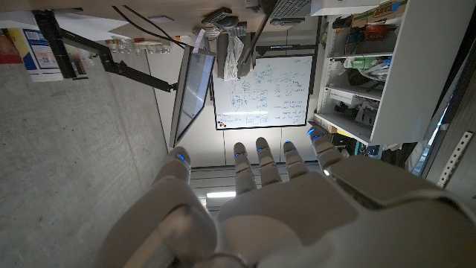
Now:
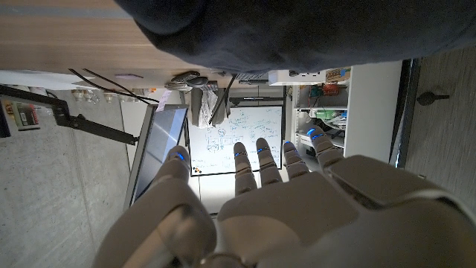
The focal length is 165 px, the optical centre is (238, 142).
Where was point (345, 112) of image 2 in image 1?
[389, 58]
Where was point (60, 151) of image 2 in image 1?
[105, 101]
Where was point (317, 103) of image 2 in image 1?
[355, 51]
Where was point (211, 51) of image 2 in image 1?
out of view
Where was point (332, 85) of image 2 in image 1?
[377, 26]
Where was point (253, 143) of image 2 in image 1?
[278, 97]
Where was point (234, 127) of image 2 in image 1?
[259, 81]
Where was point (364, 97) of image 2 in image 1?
[417, 37]
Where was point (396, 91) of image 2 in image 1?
[465, 27]
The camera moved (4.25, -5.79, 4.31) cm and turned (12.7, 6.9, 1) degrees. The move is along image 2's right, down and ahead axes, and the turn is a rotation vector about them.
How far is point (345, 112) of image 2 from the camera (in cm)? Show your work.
Match in image 1: (389, 58)
Lens distortion: small, but non-square pixels can throw off triangulation
Estimated depth ~ 143.5 cm
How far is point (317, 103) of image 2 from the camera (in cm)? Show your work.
Match in image 1: (355, 51)
Lens distortion: small, but non-square pixels can throw off triangulation
Estimated depth ~ 199.3 cm
